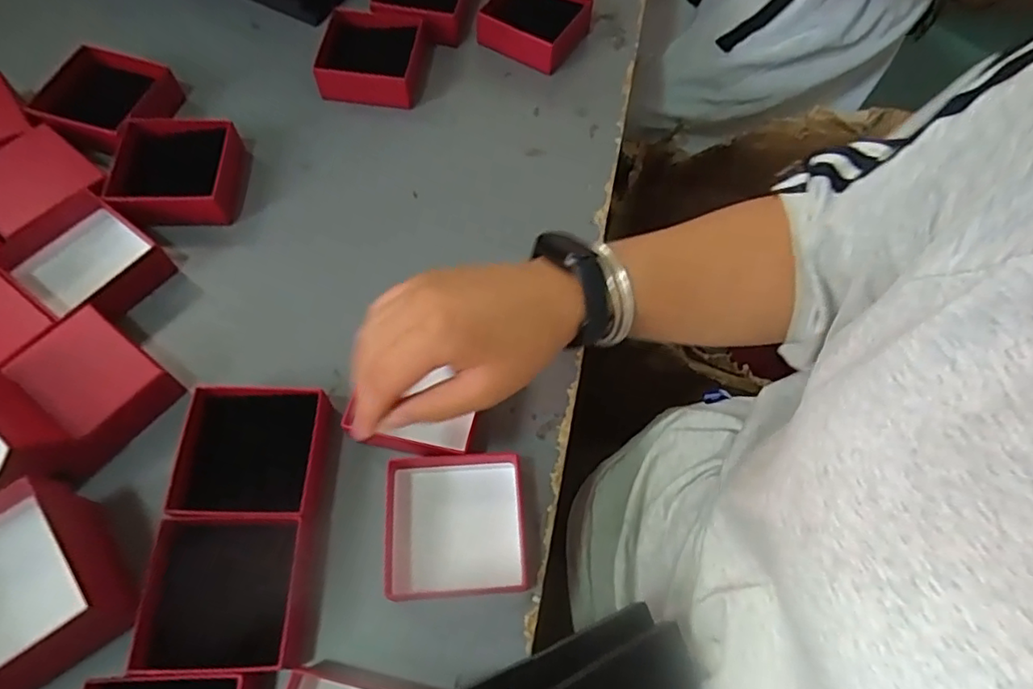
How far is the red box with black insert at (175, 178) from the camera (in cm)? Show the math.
Endpoints: (109, 171), (249, 171)
Physical size ≈ 11.8 cm
Apparent size = 249 − 109 = 140 px
Focal length ≈ 590 px
Depth = focal length × physical size ÷ apparent size = 590 × 11.8 ÷ 140 = 49.7 cm
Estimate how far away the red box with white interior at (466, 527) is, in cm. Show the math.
Endpoints: (385, 527), (526, 527)
Physical size ≈ 9.3 cm
Apparent size = 526 − 385 = 141 px
Depth = focal length × physical size ÷ apparent size = 590 × 9.3 ÷ 141 = 38.9 cm
